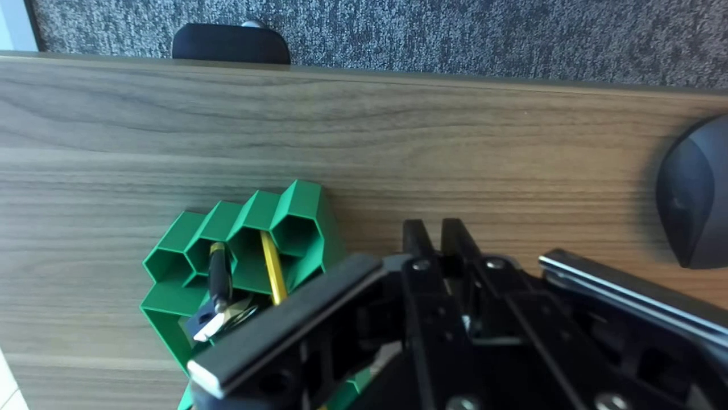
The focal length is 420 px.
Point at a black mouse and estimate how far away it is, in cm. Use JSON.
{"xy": [697, 193], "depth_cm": 22.5}
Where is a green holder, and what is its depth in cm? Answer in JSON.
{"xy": [303, 199], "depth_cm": 22.8}
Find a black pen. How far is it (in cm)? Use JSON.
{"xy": [220, 276], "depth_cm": 19.6}
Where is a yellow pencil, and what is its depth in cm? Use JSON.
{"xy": [274, 268], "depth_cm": 21.4}
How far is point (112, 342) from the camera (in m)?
0.309
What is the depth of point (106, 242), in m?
0.264
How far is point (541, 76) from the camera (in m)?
0.930
